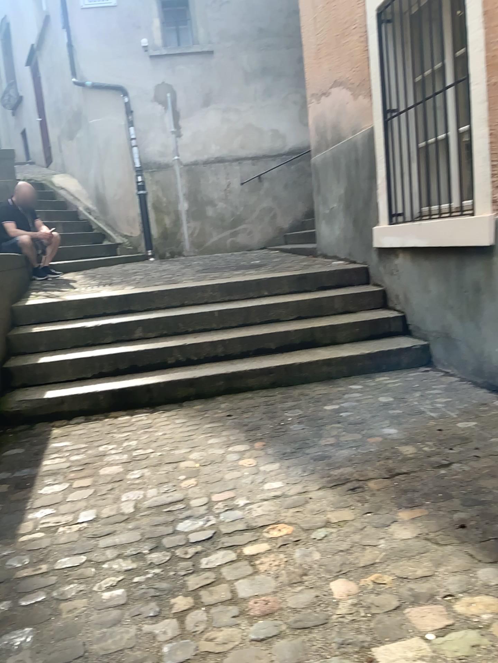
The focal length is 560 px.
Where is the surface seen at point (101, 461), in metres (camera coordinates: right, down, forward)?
(-0.66, 0.62, 2.51)

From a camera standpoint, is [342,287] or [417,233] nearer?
[417,233]

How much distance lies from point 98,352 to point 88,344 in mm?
136

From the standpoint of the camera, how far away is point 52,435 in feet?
9.59

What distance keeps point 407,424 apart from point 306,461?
23.3 inches

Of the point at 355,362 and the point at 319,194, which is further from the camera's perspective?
the point at 319,194

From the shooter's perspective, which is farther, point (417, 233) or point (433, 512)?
point (417, 233)

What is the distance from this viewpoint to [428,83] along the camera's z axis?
3.56m

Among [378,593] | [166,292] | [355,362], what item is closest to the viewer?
[378,593]

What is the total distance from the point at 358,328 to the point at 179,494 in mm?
2129

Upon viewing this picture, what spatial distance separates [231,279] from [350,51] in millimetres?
1895

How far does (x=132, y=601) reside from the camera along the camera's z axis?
150cm

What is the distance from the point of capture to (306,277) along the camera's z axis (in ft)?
14.5

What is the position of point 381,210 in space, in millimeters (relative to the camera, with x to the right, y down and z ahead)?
(967, -830, 4020)

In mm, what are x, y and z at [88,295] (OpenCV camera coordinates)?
(-1232, -224, 4281)

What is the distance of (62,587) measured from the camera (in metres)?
1.59

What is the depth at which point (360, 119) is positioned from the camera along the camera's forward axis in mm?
4156

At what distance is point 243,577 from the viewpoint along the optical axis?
1.55 m

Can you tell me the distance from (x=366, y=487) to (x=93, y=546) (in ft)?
3.17

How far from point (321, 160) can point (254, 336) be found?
1766 millimetres

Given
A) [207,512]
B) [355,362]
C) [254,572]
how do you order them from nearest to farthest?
[254,572] < [207,512] < [355,362]

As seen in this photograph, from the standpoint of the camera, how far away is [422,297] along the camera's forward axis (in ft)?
11.5

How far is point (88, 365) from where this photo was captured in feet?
11.6
